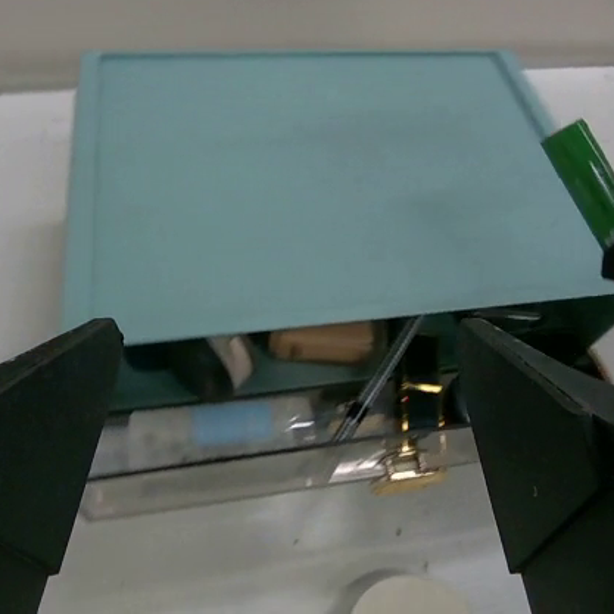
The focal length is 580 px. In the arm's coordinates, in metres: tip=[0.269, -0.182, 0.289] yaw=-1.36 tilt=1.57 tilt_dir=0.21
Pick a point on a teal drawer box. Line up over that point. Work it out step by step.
Teal drawer box: pixel (258, 190)
Spot straight below the gripper: (256, 567)
Gap right in the image ≈ -0.016 m
Gap up in the image ≈ 0.169 m
Image right, in the arm's axes = (cos(yaw), sin(yaw)) = (cos(-1.36), sin(-1.36)) = (0.209, -0.978)
Image up, in the arm's axes = (-sin(yaw), cos(yaw)) = (0.978, 0.209)
Move = gap right × image right + gap up × image up = -0.016 × (0.209, -0.978) + 0.169 × (0.978, 0.209) = (0.162, 0.051) m
Target = tip + move = (0.269, -0.182) + (0.162, 0.051) = (0.431, -0.131) m
Length of the move = √(0.162² + 0.051²) = 0.170 m
Lined up before moving (within 0.02 m)? 0.170 ≥ 0.02, so no
